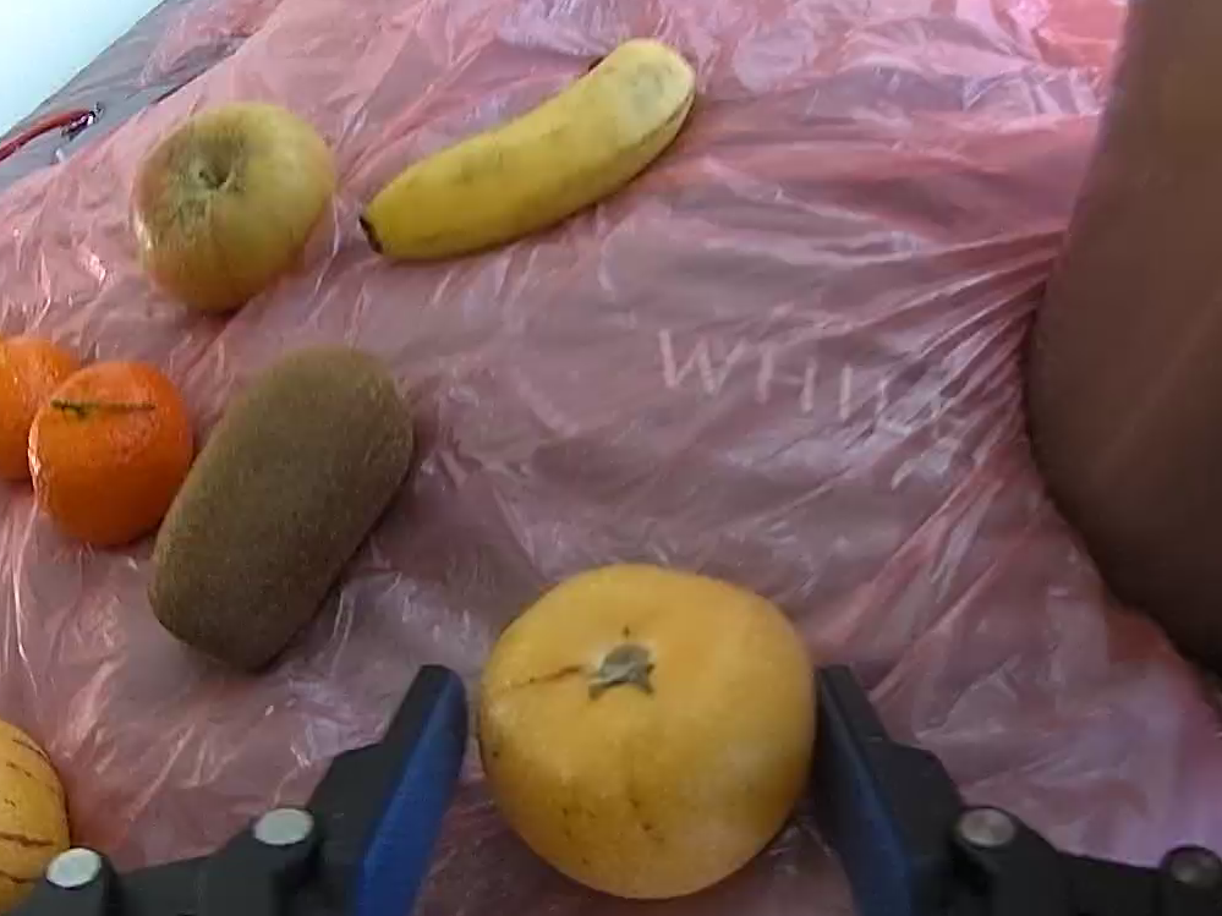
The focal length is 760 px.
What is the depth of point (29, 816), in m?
0.11
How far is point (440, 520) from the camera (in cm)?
14.9
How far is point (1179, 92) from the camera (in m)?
0.08
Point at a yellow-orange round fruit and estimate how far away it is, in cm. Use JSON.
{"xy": [646, 703], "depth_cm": 9.3}
